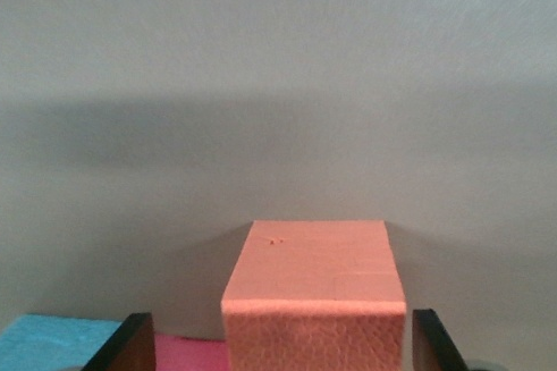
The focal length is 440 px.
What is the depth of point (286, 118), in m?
0.188
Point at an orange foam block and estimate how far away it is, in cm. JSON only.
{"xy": [314, 308], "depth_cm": 13.8}
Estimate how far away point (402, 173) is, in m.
0.191
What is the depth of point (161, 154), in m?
0.197
